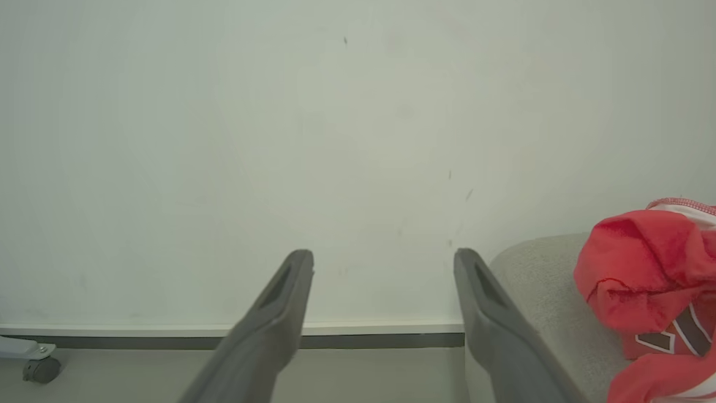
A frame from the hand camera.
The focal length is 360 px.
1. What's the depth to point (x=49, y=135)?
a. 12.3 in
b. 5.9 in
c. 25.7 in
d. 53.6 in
c
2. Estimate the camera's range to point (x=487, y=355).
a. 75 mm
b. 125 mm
a
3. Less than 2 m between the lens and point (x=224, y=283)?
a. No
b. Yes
b
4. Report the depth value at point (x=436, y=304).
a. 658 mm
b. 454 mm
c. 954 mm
a
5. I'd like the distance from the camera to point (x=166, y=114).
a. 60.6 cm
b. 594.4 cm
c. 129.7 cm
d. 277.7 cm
a
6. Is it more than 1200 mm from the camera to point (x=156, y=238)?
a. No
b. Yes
a
